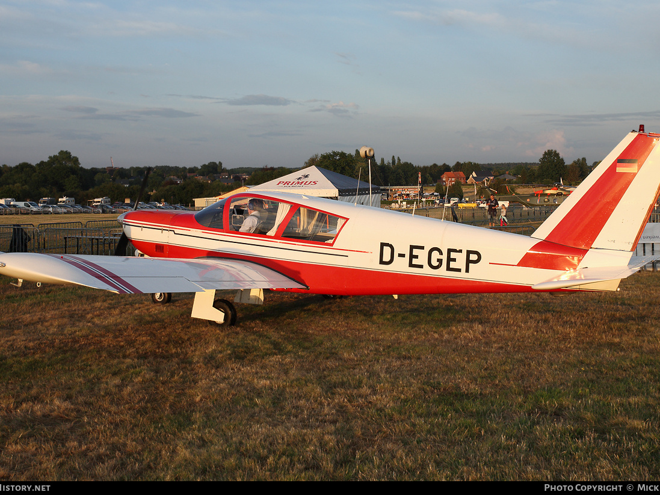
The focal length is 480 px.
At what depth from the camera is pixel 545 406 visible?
4375 mm

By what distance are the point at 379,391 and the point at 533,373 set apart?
1.74 meters

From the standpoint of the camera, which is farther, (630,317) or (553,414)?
(630,317)

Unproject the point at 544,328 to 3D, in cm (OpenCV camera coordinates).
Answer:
(315, 118, 705)

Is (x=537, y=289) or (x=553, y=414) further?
(x=537, y=289)

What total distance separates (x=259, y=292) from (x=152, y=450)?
416cm

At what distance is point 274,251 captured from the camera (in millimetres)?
7638

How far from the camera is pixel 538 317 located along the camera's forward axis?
770 cm

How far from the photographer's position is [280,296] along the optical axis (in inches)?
397

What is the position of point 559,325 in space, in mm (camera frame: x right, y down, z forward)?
(3419, 1158, 7166)

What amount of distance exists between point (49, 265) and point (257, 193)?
10.8ft

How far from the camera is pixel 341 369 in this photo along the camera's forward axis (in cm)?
556

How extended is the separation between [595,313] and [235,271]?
19.1 ft

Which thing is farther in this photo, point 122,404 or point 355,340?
point 355,340

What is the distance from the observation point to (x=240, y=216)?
801 centimetres

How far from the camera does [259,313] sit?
28.2 ft

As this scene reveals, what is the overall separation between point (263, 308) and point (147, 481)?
18.7ft

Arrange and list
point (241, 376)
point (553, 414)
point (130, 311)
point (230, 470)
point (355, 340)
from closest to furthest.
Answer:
point (230, 470) → point (553, 414) → point (241, 376) → point (355, 340) → point (130, 311)

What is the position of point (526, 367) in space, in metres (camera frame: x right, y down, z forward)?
(2.20, 1.35, 5.38)

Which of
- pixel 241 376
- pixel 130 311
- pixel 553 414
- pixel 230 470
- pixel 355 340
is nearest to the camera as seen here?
pixel 230 470

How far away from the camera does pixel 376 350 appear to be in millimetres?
6238

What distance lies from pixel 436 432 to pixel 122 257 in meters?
5.06

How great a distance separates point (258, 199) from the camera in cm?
781
